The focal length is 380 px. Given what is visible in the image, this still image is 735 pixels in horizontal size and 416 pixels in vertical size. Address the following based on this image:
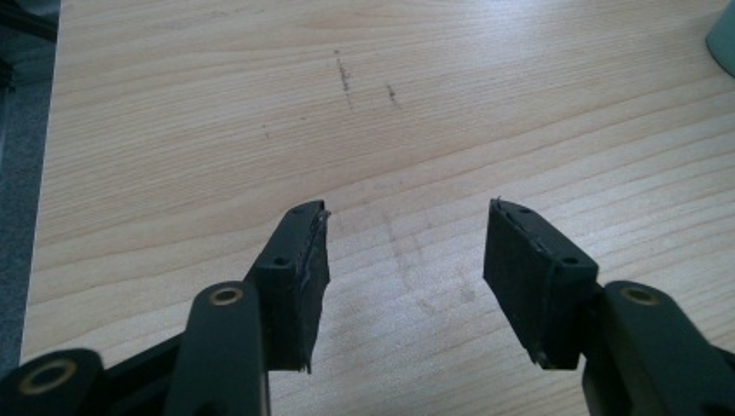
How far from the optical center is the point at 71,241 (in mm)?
161

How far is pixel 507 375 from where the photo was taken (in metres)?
0.131

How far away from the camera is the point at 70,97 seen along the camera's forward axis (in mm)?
196

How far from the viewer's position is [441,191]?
0.163 meters

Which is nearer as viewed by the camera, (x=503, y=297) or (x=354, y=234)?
(x=503, y=297)

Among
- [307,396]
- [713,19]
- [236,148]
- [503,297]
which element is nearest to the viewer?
[503,297]

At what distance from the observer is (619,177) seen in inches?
6.37

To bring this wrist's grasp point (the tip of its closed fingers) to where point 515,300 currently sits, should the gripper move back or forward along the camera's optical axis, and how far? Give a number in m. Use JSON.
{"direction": "back", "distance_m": 0.025}

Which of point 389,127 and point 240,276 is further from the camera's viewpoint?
point 389,127

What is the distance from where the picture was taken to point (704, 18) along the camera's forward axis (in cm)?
19.9

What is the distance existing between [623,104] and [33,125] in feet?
4.806

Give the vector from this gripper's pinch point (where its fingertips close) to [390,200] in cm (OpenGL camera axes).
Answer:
(0.0, 1.1, -4.9)

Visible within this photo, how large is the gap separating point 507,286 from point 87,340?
0.154 m

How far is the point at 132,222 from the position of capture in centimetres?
16.4

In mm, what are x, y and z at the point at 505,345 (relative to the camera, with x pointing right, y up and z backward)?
(50, -50, -135)

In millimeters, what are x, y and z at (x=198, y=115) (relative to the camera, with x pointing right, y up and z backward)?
(-84, 46, -187)

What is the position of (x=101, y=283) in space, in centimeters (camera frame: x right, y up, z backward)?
(-10.9, -3.1, -15.3)

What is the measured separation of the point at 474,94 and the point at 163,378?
17.1 centimetres

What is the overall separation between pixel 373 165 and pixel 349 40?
8.0 cm

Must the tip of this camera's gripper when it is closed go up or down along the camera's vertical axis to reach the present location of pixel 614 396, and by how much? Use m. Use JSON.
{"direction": "down", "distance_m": 0.024}

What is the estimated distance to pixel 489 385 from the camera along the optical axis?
0.130 metres

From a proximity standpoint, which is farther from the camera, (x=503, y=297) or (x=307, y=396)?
(x=307, y=396)

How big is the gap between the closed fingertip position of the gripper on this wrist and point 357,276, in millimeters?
43

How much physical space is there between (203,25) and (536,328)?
0.228 metres

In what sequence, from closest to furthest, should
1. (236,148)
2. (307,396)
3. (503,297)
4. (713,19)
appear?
(503,297), (307,396), (236,148), (713,19)

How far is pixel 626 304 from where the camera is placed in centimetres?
6.5

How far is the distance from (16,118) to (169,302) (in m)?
1.414
